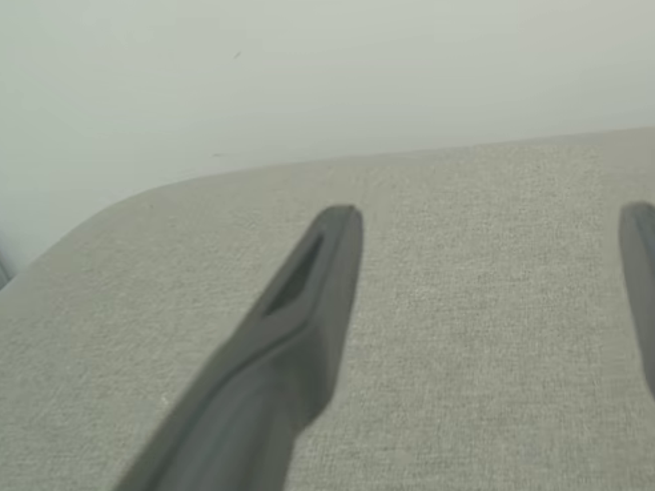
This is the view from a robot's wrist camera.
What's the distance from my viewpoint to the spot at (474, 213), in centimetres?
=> around 38.9 centimetres
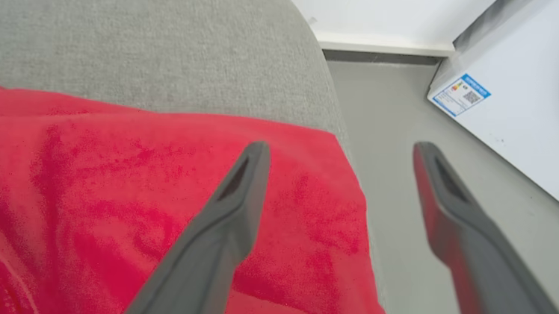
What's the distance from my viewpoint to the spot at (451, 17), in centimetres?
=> around 62.2 centimetres
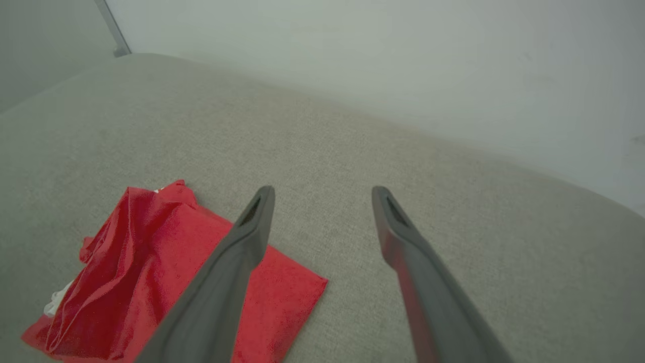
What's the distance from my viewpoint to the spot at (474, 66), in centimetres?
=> around 46.0 centimetres
